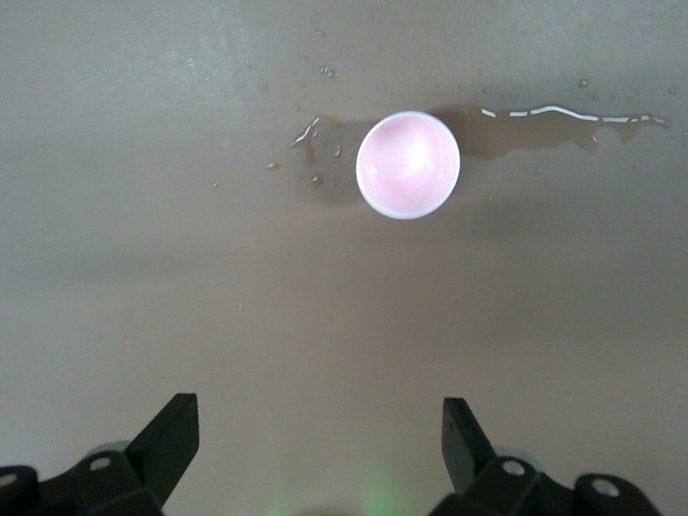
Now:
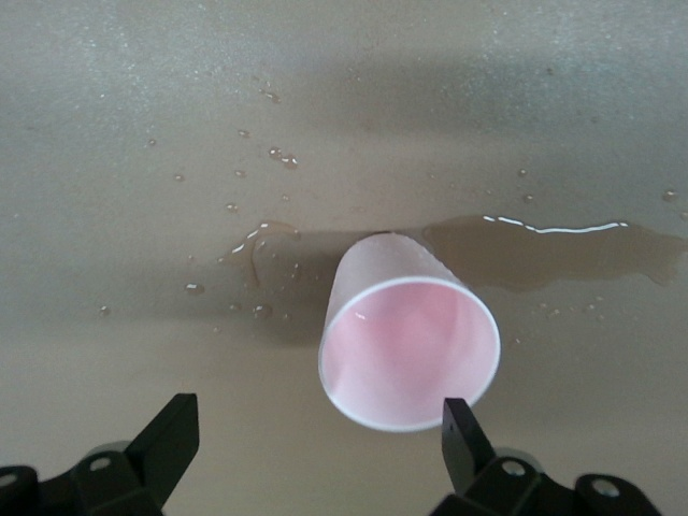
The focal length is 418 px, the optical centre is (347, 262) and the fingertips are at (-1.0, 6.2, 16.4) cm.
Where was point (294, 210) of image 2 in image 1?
[336, 107]
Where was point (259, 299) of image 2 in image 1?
[315, 172]
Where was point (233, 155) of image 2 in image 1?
[298, 72]
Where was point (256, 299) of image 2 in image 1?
[313, 172]
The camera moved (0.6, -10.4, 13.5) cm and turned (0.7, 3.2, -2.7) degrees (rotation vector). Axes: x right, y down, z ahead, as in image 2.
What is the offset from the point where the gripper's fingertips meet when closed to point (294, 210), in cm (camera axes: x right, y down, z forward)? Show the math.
Same point in image 1: (336, 107)
Lens distortion: small
With the camera's turn undone = (336, 107) rotated by (-0.7, -3.2, 2.7) degrees = (320, 112)
Parallax in y = 112 - 210 = -98 px
Pixels from centre = 112 - 262 = -150 px
Depth = (focal length * move down - pixels from centre * move ahead) / parallax = (418 * (-10.4) - (-150) * 13.5) / (-98) = (-4347.2 - (-2025)) / (-98) = -2322.2 / (-98) = 23.7 cm
Right of the camera = (x - centre x) * depth / focal length = (294 - 347) * 23.7 / 418 = -3.0 cm
Down from the camera = (y - centre y) * depth / focal length = (210 - 262) * 23.7 / 418 = -2.9 cm
Offset = (right, down, depth) - fingertips = (-3.0, -2.9, 23.7) - (-1.0, 6.2, 16.4) = (-2.0, -9.1, 7.3) cm
Would the fingertips close on that exact spot? no
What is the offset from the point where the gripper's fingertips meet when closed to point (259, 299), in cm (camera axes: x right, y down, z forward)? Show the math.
Same point in image 1: (315, 172)
Lens distortion: small
With the camera's turn undone = (315, 172) rotated by (-0.7, -3.2, 2.7) degrees = (296, 175)
Parallax in y = 175 - 299 = -124 px
Pixels from centre = 175 - 262 = -87 px
Depth = (focal length * move down - pixels from centre * move ahead) / parallax = (418 * (-10.4) - (-87) * 13.5) / (-124) = (-4347.2 - (-1174.5)) / (-124) = -3172.7 / (-124) = 25.6 cm
Right of the camera = (x - centre x) * depth / focal length = (259 - 347) * 25.6 / 418 = -5.4 cm
Down from the camera = (y - centre y) * depth / focal length = (299 - 262) * 25.6 / 418 = 2.3 cm
Offset = (right, down, depth) - fingertips = (-5.4, 2.3, 25.6) - (-1.0, 6.2, 16.4) = (-4.4, -3.9, 9.2) cm
Would the fingertips close on that exact spot? no
